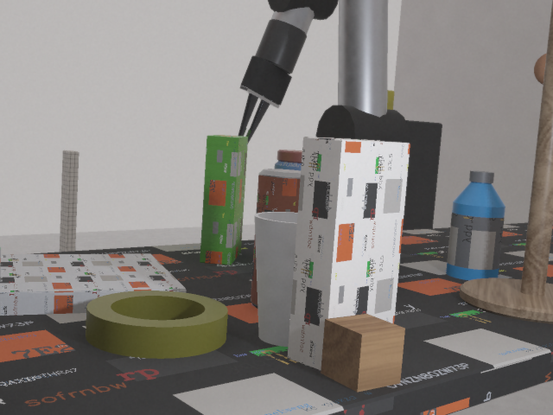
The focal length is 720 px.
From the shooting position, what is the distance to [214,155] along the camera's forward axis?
2.900 feet

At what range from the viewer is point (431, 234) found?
1.29 meters

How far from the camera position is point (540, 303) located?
0.74m

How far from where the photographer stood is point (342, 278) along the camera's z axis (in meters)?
0.53

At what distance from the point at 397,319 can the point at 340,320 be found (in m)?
0.19

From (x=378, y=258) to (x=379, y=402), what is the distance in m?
0.12

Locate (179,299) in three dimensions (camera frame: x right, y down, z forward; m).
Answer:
(-0.084, 0.079, 0.624)

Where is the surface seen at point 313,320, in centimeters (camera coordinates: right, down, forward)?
(2.7, 8.4, 53.6)

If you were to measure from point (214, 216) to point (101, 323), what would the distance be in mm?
360

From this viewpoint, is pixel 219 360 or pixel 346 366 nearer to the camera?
pixel 346 366

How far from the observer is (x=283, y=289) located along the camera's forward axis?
1.890 feet

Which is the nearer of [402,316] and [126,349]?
[126,349]

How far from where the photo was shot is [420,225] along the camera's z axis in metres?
2.12

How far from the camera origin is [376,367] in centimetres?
50.3

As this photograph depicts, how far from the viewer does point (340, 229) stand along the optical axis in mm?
523

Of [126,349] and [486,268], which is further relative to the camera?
[486,268]

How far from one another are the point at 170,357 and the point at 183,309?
0.09 m
